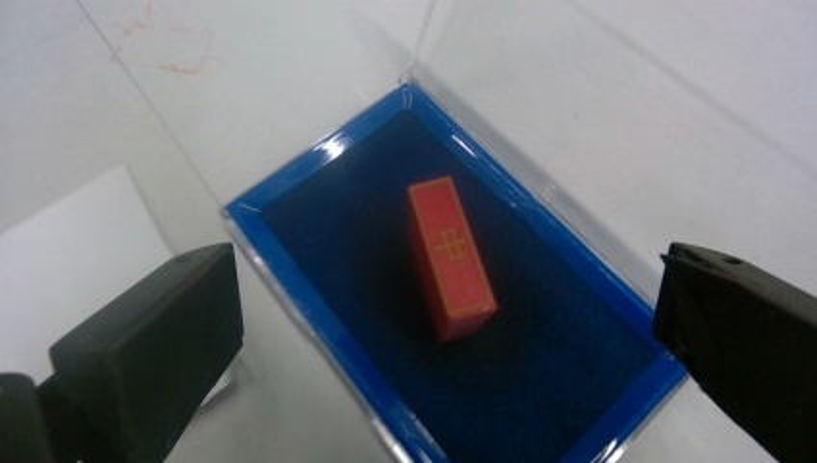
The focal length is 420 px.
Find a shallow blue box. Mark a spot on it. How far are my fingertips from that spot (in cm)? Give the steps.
Where the fingertips would meet: pixel (440, 255), depth ≈ 11.2 cm
Shallow blue box: pixel (536, 390), depth ≈ 12.0 cm
Forward = object depth − fingertip depth = 12.0 − 11.2 = 0.8 cm
Right of the fingertips ≈ 2.8 cm
Down from the fingertips ≈ 3.9 cm
Distance = √(forward² + right² + down²) = √(0.8² + 2.8² + 3.9²) = 4.9 cm
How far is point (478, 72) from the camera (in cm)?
18.0
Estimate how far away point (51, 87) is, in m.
0.183
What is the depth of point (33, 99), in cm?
18.1
